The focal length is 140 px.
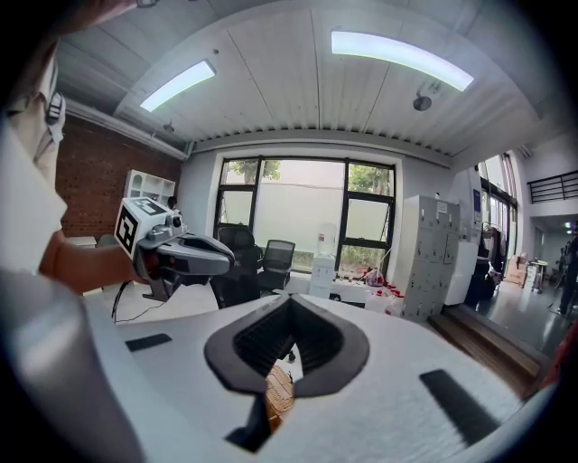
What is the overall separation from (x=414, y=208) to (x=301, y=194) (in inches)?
75.93

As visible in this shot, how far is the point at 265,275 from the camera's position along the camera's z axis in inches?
80.87

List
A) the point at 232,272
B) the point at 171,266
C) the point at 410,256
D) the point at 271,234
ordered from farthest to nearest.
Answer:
the point at 271,234 > the point at 410,256 > the point at 232,272 > the point at 171,266

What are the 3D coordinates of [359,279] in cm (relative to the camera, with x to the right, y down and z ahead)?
(127.8, 95.0, 223.1)

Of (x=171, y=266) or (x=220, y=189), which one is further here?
(x=220, y=189)

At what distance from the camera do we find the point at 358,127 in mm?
1805

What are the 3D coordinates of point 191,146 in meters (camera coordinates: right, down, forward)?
(-2.378, -1.986, 2.603)

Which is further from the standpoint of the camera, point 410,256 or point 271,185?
point 271,185

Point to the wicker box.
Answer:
[279,397]

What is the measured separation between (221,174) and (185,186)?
99.9 cm

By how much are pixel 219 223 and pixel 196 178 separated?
4.029ft

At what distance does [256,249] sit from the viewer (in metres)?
1.229

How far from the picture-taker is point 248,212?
2813mm

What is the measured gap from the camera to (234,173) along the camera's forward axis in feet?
9.526

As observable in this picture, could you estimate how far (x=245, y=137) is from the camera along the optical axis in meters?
2.350

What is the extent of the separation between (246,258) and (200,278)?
95.8 centimetres

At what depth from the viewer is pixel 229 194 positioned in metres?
2.918

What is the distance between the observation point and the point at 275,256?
2235 millimetres
